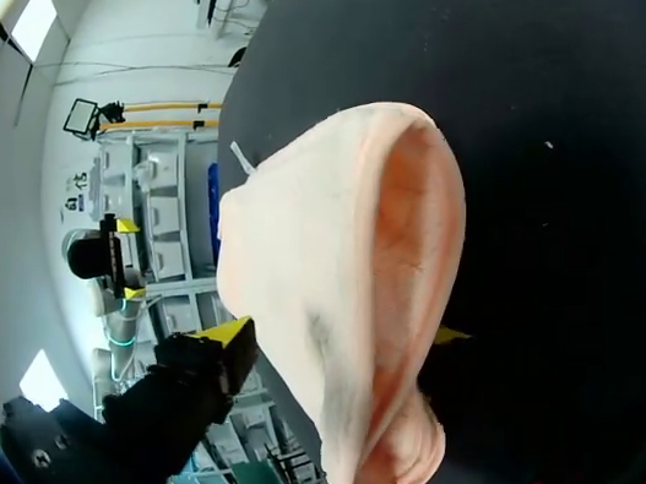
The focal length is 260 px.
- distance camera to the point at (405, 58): 3.4 inches
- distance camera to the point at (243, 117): 14.4 inches
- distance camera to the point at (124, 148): 60.1 inches
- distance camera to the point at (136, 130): 60.7 inches
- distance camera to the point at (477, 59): 2.3 inches
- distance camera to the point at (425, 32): 2.9 inches
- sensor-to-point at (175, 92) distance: 67.9 inches
